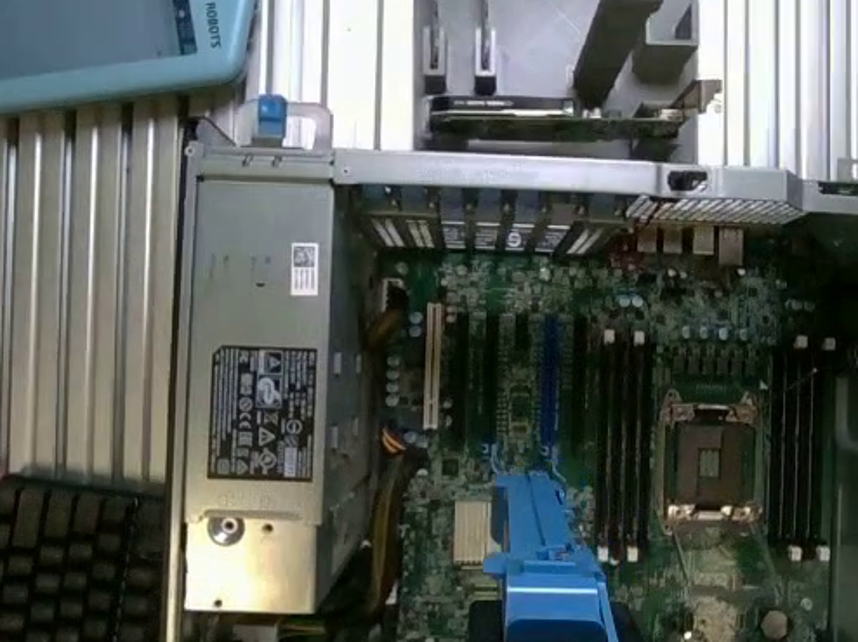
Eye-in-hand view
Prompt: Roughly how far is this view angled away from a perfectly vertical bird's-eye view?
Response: 8°

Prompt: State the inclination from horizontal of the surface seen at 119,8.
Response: 2°

